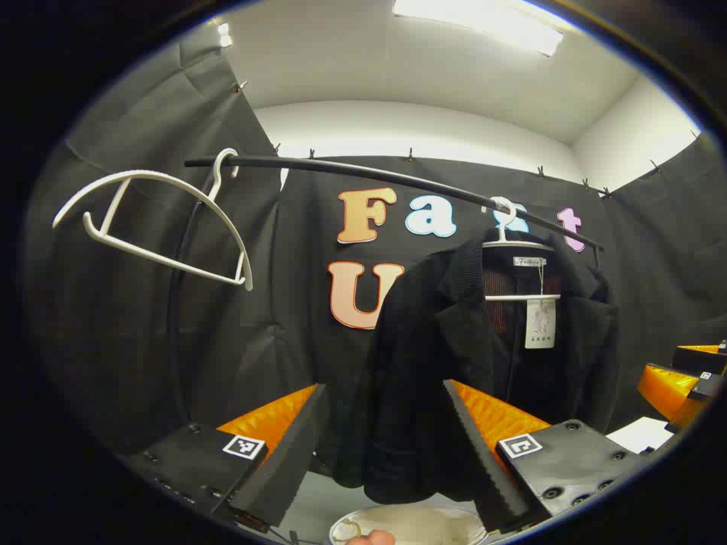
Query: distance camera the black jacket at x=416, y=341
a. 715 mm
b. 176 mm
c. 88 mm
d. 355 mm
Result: d. 355 mm
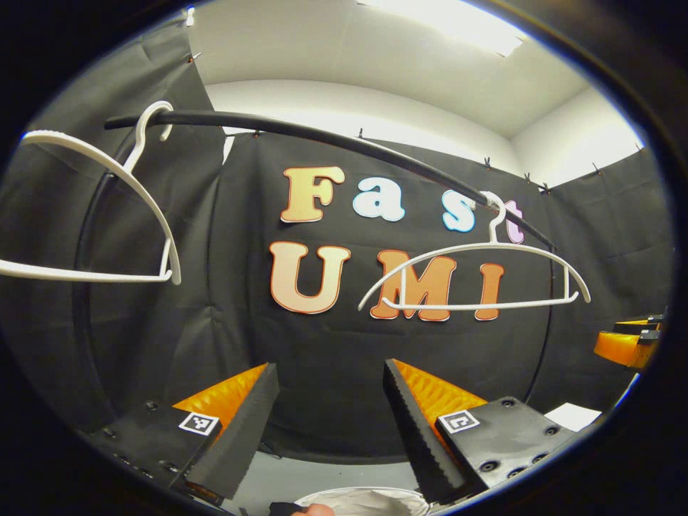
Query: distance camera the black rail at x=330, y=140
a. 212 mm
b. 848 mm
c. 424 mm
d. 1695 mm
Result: a. 212 mm
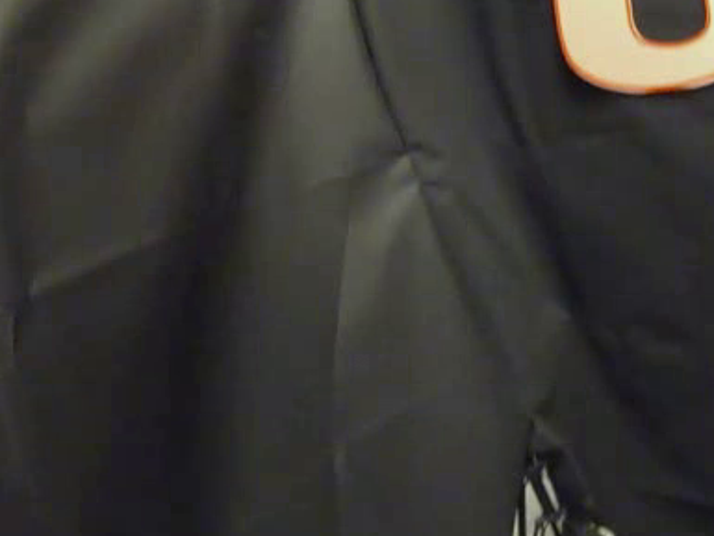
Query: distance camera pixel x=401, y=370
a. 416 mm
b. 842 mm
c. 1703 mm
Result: b. 842 mm
